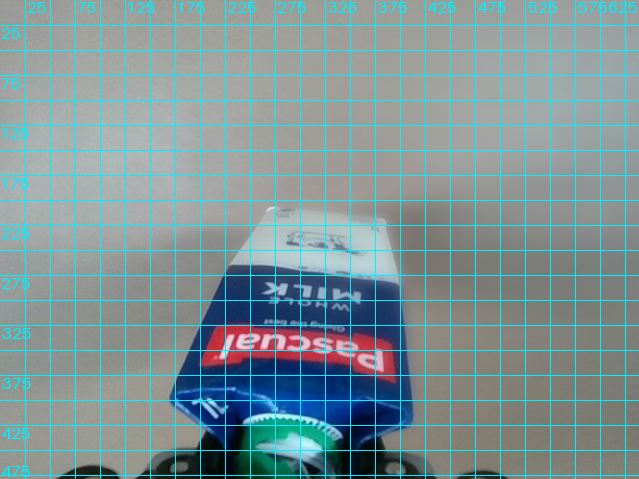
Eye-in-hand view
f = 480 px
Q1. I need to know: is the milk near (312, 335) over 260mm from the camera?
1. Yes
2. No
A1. 2

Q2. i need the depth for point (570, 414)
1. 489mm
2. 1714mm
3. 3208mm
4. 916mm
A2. 1

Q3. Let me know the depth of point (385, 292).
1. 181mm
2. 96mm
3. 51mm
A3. 1

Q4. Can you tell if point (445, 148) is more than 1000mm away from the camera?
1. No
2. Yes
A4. 1

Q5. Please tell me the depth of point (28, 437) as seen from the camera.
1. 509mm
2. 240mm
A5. 1

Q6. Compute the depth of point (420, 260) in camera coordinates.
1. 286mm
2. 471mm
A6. 2

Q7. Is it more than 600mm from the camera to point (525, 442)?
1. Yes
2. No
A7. 2

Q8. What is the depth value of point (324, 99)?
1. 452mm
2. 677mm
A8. 1

